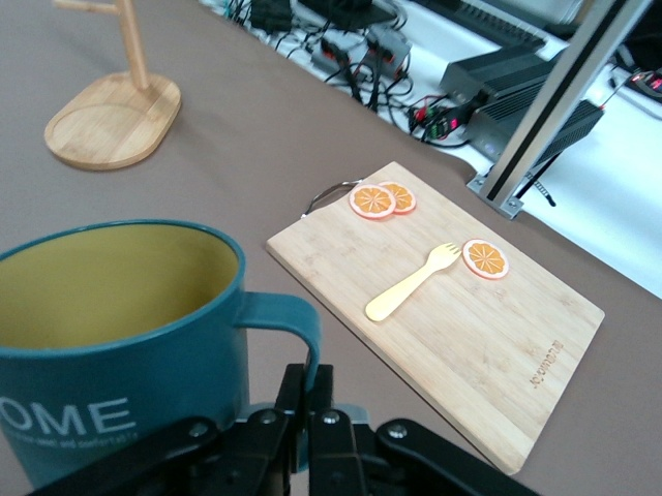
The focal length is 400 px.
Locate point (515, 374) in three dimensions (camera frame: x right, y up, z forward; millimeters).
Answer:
(182, -123, 399)

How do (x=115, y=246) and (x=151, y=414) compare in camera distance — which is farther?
(x=115, y=246)

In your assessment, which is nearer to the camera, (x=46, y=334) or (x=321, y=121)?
(x=46, y=334)

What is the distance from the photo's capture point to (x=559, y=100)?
443mm

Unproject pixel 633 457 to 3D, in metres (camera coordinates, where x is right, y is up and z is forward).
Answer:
(0.287, -0.197, 0.383)

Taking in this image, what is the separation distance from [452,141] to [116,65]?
0.56m

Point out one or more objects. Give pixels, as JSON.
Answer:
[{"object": "cup", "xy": [113, 341]}]

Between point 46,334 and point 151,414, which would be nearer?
point 151,414

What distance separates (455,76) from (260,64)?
1.161ft

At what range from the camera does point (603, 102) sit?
85.4 cm

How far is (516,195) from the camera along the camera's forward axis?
2.008 feet

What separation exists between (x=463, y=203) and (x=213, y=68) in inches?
18.38

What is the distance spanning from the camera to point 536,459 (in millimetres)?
364

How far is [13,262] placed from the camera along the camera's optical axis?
0.13 meters

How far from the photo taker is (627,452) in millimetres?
384

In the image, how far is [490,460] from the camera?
14.04 inches

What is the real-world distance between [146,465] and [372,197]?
0.44 metres

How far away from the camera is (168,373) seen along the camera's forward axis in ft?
0.34
